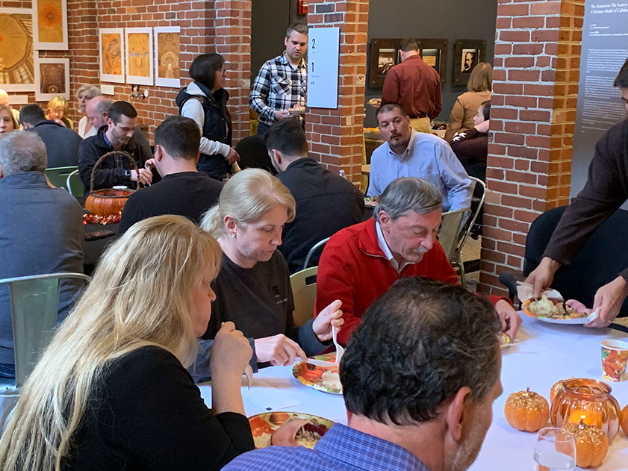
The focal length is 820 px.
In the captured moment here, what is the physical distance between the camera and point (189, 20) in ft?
25.8

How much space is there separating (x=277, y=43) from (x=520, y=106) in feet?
15.5

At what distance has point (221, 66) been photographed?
256 inches

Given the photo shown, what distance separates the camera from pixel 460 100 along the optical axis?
8909mm

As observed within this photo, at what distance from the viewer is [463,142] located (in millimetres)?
7703

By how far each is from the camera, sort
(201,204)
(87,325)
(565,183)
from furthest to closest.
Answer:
(565,183)
(201,204)
(87,325)

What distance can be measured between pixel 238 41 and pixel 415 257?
502 centimetres

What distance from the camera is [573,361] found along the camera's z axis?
2.67m

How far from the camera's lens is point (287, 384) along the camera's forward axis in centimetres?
239

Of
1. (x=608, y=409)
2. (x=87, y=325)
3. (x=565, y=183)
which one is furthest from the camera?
(x=565, y=183)

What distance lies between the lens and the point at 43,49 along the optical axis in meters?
9.73

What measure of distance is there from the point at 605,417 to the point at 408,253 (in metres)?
1.04

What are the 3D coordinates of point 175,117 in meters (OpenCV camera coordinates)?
(-0.73, -0.62, 4.26)

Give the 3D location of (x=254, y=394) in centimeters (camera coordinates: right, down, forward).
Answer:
(-17, 45, 230)

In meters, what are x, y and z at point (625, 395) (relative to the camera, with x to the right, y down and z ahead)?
(0.87, 0.45, 2.40)

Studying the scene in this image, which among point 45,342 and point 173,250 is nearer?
point 173,250

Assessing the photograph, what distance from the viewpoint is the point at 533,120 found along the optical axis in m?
5.24

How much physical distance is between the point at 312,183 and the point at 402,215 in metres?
1.40

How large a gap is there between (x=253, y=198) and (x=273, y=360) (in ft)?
1.86

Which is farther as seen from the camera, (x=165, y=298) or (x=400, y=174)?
(x=400, y=174)

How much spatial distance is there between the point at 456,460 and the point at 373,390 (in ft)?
0.62

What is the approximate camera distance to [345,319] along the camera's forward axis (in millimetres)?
2829

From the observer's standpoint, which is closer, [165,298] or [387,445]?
[387,445]
